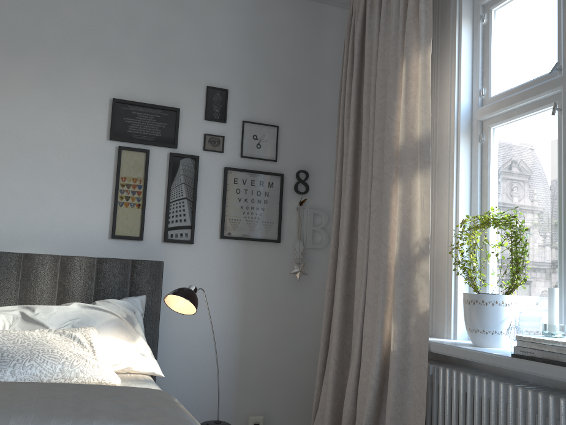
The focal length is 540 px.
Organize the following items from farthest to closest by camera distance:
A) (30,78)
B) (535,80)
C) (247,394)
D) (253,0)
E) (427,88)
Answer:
1. (253,0)
2. (247,394)
3. (30,78)
4. (427,88)
5. (535,80)

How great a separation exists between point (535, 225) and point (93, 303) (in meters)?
2.02

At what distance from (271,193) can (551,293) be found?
1737 mm

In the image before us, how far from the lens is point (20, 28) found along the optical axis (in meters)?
2.85

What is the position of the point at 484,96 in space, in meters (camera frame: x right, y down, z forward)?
(0.93, -0.53, 2.53)

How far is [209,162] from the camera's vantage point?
10.3ft

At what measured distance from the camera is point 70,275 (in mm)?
2650

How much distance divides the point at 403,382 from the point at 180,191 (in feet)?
5.12

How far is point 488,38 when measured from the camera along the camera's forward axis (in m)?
2.54

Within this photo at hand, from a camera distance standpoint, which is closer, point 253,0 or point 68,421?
point 68,421

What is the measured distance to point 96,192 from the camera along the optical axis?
9.49ft

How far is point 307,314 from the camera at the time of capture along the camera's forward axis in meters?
3.25

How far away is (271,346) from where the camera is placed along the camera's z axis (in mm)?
3147

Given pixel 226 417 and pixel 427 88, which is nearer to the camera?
pixel 427 88

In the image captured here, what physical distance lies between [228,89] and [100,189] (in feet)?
3.09

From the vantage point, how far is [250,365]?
3.09 metres

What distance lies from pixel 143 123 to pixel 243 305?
117cm

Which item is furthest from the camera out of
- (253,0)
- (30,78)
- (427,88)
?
(253,0)

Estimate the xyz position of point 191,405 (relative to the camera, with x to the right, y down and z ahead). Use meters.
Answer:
(-0.50, 1.06, 2.95)

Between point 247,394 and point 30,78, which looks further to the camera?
point 247,394

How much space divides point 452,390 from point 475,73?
1434mm

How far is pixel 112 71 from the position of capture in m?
2.99

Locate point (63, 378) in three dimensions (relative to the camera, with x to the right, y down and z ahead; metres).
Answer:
(-0.82, 0.62, 2.00)
